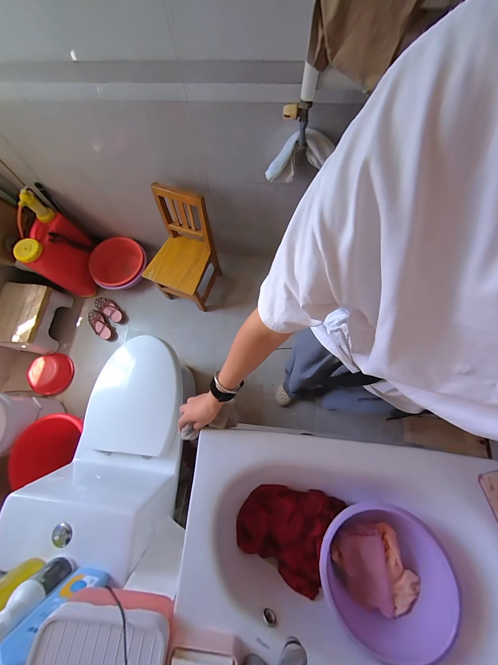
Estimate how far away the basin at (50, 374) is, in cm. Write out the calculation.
Edges: (26, 373), (74, 373)
Real span ≈ 28.9 cm
Span in the image = 74 − 26 = 48 px
Focal length ≈ 230 px
Distance = focal length × real span ÷ span in the image = 230 × 28.9 ÷ 48 = 138.5 cm
